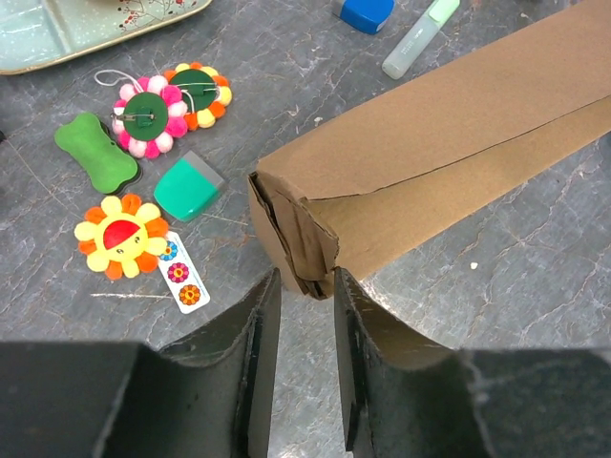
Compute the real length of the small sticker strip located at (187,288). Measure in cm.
About 5.7cm.
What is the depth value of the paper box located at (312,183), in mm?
About 141mm.
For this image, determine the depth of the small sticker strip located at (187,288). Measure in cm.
About 31.9cm.
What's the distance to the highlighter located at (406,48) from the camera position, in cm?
About 36.8cm.
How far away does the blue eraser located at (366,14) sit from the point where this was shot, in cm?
About 36.4cm.
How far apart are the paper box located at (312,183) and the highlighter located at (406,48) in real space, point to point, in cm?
About 29.5cm.
